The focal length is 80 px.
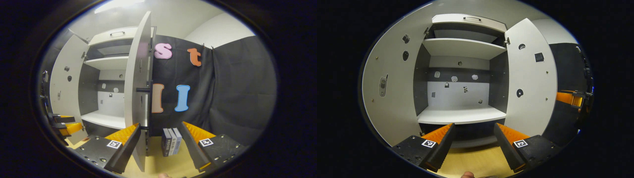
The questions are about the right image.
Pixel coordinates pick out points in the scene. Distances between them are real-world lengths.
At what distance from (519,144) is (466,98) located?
56.2cm

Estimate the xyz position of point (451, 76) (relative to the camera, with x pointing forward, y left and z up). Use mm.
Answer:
(559, 175, 112)

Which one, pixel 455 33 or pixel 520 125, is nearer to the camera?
pixel 520 125

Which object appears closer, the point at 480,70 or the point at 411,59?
the point at 411,59

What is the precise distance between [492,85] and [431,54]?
0.535 metres

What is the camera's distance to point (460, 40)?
332 millimetres

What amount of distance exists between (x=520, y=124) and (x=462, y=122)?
0.831 ft

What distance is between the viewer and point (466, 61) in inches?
22.78

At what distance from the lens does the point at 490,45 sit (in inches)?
14.63

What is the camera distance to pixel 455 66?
55.7cm

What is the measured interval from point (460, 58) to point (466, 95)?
1.104ft

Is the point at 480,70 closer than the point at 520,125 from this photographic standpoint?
No

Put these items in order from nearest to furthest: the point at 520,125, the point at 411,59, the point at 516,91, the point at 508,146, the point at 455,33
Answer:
1. the point at 508,146
2. the point at 411,59
3. the point at 520,125
4. the point at 516,91
5. the point at 455,33

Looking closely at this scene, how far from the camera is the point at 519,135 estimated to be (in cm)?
8.5

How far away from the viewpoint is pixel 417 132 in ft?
0.748

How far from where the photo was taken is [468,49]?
43.4 centimetres

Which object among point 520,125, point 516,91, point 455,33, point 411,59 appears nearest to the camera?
point 411,59

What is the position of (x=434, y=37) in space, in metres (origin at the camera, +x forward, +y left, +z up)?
(0.417, 0.315, 0.470)

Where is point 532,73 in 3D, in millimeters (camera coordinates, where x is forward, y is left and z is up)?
(241, -222, 76)

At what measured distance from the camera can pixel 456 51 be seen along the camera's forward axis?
463mm

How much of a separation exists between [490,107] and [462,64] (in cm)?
42.2

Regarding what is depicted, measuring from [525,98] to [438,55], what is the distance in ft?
2.058

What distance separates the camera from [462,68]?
1.885ft
